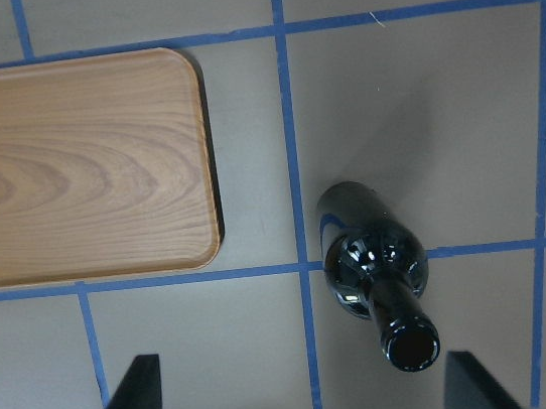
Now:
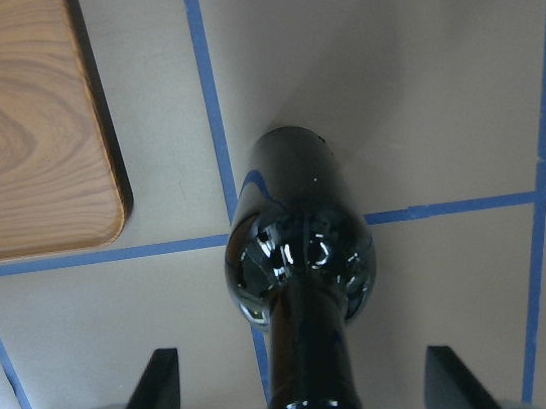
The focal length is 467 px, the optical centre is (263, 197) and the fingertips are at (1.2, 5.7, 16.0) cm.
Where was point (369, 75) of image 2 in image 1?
[410, 147]
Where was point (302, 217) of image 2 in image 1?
[378, 234]
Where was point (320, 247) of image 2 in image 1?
[392, 254]
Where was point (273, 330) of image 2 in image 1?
[371, 303]
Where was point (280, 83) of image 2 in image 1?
[345, 150]
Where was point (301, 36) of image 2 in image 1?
[362, 118]
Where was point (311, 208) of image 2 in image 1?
[384, 229]
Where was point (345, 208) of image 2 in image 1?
[406, 230]
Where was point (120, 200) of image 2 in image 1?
[217, 232]
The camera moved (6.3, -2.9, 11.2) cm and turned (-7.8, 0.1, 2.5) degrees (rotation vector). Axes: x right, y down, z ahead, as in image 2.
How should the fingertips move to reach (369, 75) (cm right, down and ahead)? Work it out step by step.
In image 1: (410, 147)
Lens distortion: small
With the camera's turn undone = (410, 147) rotated by (7.8, -0.1, -2.5) degrees = (409, 75)
Parallax in x = 409 - 369 = 40 px
Pixels from centre = 409 - 263 = 146 px
Depth = (focal length * move right - pixels from centre * move ahead) / parallax = (467 * 6.3 - 146 * 11.2) / 40 = (2942.1 - 1635.2) / 40 = 1306.9 / 40 = 32.7 cm
Right of the camera = (x - centre x) * depth / focal length = (369 - 263) * 32.7 / 467 = 7.4 cm
Down from the camera = (y - centre y) * depth / focal length = (75 - 197) * 32.7 / 467 = -8.5 cm
Offset = (right, down, depth) - fingertips = (7.4, -8.5, 32.7) - (1.2, 5.7, 16.0) = (6.2, -14.2, 16.7) cm
If I closed now, would that point be between the fingertips? no
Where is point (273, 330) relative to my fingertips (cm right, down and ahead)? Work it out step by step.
In image 1: (371, 303)
Lens distortion: small
With the camera's turn undone = (371, 303) rotated by (7.8, -0.1, -2.5) degrees = (371, 233)
Parallax in x = 371 - 273 = 98 px
Pixels from centre = 371 - 263 = 108 px
Depth = (focal length * move right - pixels from centre * move ahead) / parallax = (467 * 6.3 - 108 * 11.2) / 98 = (2942.1 - 1209.6) / 98 = 1732.5 / 98 = 17.7 cm
Right of the camera = (x - centre x) * depth / focal length = (273 - 263) * 17.7 / 467 = 0.4 cm
Down from the camera = (y - centre y) * depth / focal length = (330 - 197) * 17.7 / 467 = 5.0 cm
Offset = (right, down, depth) - fingertips = (0.4, 5.0, 17.7) - (1.2, 5.7, 16.0) = (-0.8, -0.7, 1.7) cm
If I closed now, would that point be between the fingertips? no
